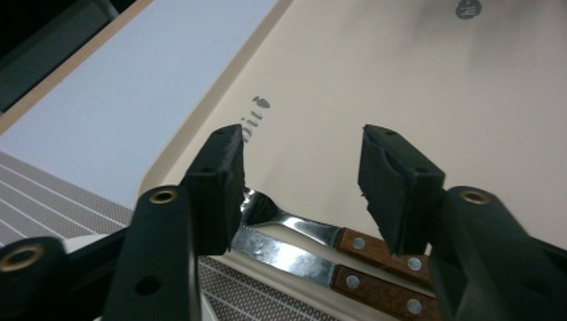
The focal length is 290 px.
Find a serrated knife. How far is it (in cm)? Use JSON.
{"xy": [409, 305], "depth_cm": 12.6}
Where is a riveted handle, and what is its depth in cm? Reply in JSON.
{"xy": [357, 244], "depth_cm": 14.7}
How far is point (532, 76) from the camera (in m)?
0.189
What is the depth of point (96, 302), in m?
0.066
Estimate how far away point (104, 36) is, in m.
0.439
